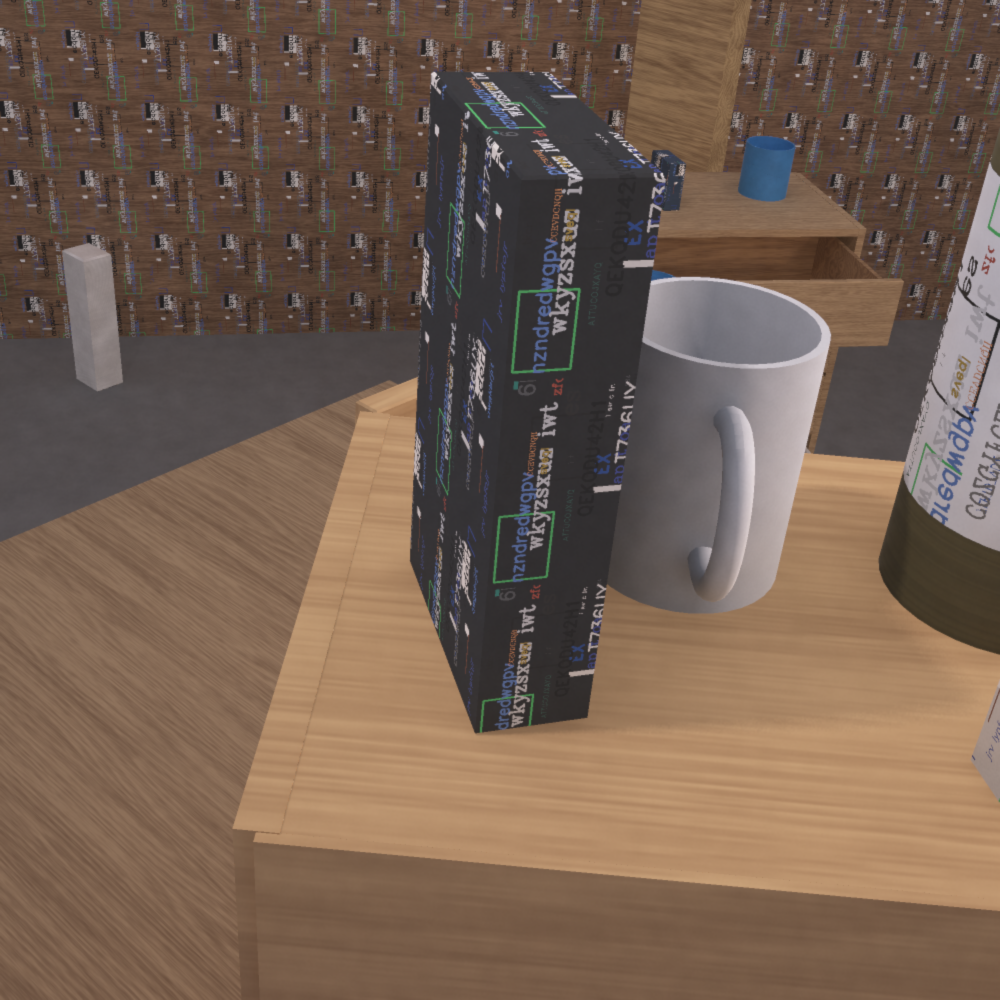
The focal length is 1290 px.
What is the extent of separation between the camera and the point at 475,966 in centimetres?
37.7

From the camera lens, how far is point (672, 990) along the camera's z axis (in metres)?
0.378

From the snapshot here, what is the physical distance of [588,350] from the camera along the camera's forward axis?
1.091 feet

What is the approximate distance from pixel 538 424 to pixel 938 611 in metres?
0.194

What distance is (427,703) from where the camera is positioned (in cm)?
40.7

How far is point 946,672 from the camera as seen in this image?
17.29 inches

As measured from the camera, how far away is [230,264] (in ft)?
10.362

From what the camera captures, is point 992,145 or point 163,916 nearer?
point 163,916

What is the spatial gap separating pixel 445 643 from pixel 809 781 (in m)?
0.123

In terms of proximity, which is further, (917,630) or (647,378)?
(917,630)

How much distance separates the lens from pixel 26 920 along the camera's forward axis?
86.5cm

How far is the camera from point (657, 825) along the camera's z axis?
37.0cm

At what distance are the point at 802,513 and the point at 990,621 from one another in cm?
9.5

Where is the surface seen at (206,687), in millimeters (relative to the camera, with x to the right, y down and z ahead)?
(-244, 156, 1073)

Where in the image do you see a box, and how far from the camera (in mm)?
[525,384], 333 mm

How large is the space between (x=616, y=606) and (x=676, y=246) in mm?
1947

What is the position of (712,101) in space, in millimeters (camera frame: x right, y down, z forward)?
(450, -844, 2735)

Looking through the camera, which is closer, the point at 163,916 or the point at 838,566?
the point at 838,566
